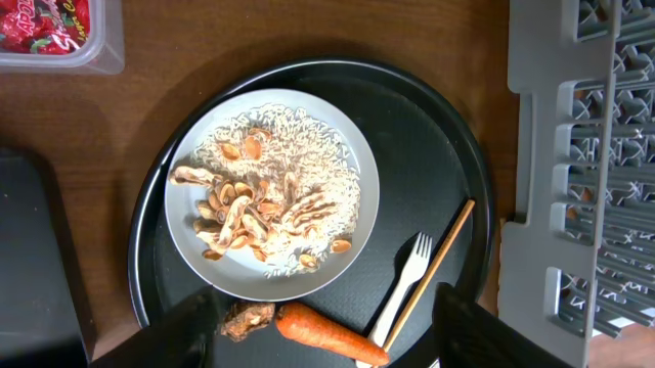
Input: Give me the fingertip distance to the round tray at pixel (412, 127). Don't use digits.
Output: eleven inches
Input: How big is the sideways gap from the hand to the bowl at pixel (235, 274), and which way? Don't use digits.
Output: three inches left
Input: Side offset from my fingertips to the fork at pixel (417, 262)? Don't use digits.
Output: four inches right
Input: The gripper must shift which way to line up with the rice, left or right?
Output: left
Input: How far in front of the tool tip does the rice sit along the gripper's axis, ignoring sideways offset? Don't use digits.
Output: eight inches
